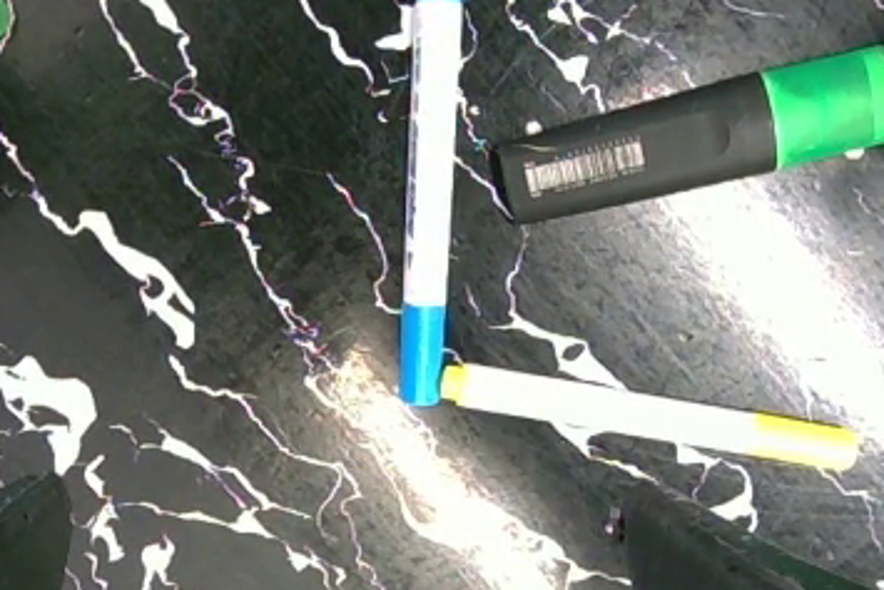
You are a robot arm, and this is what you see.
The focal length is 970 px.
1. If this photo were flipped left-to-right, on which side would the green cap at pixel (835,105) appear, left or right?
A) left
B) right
A)
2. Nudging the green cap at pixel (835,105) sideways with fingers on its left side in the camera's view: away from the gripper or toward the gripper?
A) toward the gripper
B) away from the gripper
B)
